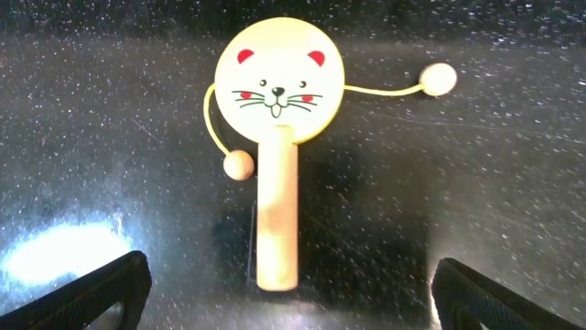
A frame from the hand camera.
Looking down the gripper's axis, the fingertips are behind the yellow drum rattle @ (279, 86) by 4 centimetres.
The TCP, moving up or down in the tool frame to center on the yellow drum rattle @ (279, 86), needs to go 5 centimetres up.
